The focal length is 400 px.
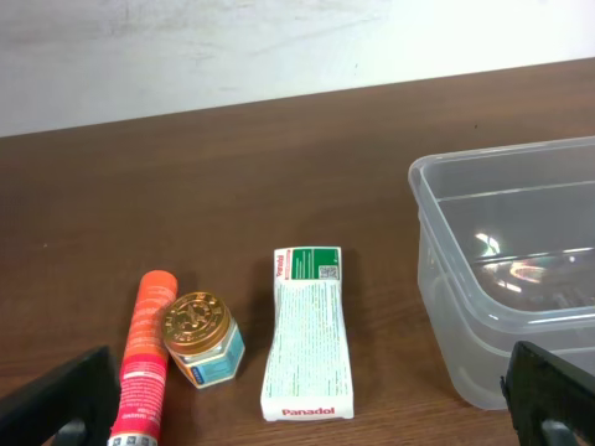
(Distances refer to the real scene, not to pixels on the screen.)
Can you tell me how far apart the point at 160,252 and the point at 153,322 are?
0.356ft

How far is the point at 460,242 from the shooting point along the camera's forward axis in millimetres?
301

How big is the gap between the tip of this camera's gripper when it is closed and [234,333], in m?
0.168

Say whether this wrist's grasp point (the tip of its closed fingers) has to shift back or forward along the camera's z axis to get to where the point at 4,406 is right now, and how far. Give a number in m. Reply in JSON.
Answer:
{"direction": "back", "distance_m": 0.027}

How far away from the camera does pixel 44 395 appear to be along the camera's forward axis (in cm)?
7.3

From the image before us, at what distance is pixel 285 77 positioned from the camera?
580 millimetres

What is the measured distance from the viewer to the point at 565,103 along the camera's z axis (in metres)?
0.494

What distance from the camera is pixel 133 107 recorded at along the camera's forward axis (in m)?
0.589

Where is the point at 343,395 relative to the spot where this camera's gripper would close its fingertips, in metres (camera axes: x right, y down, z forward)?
(0.022, 0.060, 0.121)

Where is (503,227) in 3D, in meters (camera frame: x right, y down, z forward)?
(0.156, 0.003, 0.296)

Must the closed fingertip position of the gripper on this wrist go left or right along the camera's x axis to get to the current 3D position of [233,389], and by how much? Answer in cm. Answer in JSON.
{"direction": "left", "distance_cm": 4.4}

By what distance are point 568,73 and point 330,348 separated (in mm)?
575

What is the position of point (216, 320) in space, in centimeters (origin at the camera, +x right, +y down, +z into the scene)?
(-4.8, 5.8, 24.0)

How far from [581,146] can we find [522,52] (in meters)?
0.415

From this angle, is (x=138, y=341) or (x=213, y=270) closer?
(x=138, y=341)

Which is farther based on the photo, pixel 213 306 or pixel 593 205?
pixel 593 205

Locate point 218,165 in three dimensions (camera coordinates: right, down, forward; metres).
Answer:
(-0.090, -0.066, 0.469)

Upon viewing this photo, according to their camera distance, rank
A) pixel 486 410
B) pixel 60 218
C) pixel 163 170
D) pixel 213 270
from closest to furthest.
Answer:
1. pixel 486 410
2. pixel 213 270
3. pixel 60 218
4. pixel 163 170

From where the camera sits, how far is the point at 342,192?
40.1 centimetres

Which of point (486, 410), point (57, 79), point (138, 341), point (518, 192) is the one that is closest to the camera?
point (486, 410)

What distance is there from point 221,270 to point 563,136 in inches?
15.75

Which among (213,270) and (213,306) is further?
(213,270)

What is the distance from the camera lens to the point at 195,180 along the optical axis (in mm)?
451

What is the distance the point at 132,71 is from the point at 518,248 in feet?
1.717

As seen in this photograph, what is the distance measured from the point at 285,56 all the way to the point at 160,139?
206 mm

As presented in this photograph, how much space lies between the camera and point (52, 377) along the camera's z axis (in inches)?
3.10

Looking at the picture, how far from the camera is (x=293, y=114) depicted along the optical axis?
0.553 metres
